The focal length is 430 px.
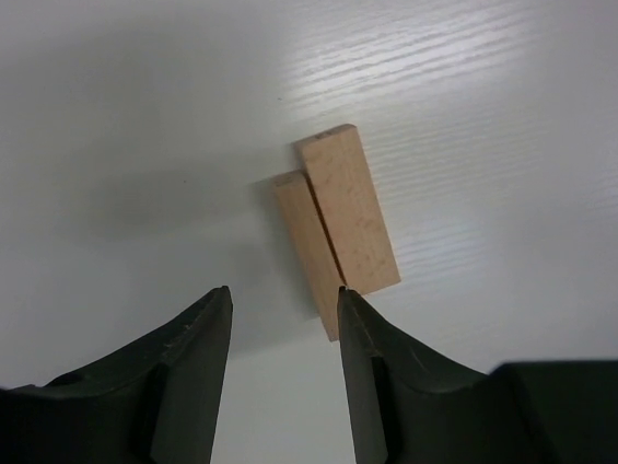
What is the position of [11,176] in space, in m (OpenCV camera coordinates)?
(-0.126, -0.023, 0.178)

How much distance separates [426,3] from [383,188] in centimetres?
7.7

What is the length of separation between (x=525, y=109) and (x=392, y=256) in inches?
3.45

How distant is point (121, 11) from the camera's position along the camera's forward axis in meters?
0.16

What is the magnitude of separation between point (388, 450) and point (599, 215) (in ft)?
0.68

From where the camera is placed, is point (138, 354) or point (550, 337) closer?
point (138, 354)

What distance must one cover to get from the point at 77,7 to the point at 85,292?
121 millimetres

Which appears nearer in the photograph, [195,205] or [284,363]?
[195,205]

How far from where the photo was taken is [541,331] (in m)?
0.23

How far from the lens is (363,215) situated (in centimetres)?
18.7

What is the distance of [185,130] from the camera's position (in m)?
0.18

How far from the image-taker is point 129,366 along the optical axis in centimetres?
7.8

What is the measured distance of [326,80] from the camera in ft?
0.59

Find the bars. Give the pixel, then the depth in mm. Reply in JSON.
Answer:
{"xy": [347, 218], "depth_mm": 187}

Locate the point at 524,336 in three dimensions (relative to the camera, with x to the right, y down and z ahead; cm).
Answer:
(11.8, 5.7, 23.3)

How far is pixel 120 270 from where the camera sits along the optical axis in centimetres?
19.7

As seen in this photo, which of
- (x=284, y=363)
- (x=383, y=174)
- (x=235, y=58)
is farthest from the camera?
(x=284, y=363)

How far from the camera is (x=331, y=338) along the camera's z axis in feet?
0.65
